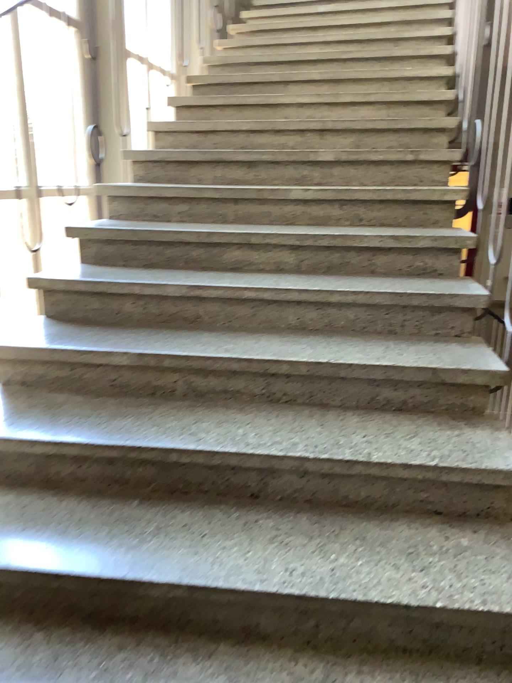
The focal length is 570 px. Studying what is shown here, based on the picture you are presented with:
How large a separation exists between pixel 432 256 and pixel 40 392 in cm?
148

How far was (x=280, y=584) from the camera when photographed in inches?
47.5

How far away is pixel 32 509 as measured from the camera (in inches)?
57.9

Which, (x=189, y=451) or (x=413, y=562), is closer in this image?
(x=413, y=562)

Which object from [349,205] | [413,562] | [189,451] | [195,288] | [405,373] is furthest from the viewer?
[349,205]

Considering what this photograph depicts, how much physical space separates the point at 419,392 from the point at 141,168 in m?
1.81

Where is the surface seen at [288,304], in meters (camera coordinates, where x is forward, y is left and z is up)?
(1.98, -0.12, 0.10)

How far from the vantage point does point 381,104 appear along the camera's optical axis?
301 cm

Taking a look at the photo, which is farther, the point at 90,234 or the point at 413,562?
the point at 90,234

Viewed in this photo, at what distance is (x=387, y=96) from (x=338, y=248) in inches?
53.3

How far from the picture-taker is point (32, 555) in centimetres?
128

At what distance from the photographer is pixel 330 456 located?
144cm

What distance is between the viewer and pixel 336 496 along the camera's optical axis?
58.2 inches

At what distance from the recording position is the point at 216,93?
338 cm

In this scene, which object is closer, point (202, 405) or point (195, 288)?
point (202, 405)

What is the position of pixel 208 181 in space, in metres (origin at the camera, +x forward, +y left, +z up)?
(2.62, 0.22, 0.71)

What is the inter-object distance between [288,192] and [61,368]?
1294mm

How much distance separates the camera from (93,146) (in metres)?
2.60

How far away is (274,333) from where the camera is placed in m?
1.98

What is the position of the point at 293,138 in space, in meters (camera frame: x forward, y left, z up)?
(2.88, -0.20, 0.99)

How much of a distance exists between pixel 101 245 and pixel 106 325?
431 mm

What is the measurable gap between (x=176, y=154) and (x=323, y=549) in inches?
84.5

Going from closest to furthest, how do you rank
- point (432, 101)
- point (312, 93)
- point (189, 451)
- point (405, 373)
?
point (189, 451) → point (405, 373) → point (432, 101) → point (312, 93)
